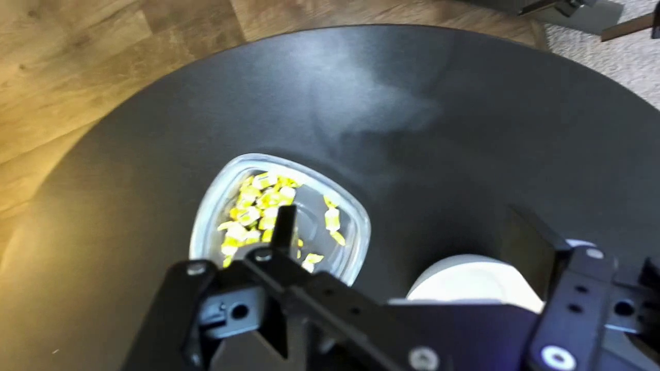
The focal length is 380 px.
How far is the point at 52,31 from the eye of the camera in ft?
4.090

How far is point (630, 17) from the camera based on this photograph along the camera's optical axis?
91.7cm

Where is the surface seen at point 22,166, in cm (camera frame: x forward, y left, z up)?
(138.8, 113.2, 7.4)

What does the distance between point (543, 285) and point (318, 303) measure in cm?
8.9

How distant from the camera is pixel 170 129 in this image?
0.455 m

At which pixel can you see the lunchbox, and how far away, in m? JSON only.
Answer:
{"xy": [362, 227], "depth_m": 0.424}

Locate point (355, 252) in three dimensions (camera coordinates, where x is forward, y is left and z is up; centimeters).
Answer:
(43.4, -2.8, -7.5)

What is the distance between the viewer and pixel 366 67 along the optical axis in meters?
0.406

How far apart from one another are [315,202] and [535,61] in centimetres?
27.1

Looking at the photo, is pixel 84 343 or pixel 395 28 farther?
pixel 84 343

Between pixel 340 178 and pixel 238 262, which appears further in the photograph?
pixel 340 178

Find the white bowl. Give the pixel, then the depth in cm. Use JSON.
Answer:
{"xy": [466, 280], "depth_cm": 38.8}

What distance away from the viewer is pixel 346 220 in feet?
1.427

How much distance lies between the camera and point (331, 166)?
437mm

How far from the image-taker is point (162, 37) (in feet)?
3.878

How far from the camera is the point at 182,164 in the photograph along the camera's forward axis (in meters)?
0.461

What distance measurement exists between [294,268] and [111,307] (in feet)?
1.720

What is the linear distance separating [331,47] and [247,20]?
0.834 meters

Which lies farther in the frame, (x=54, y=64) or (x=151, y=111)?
(x=54, y=64)
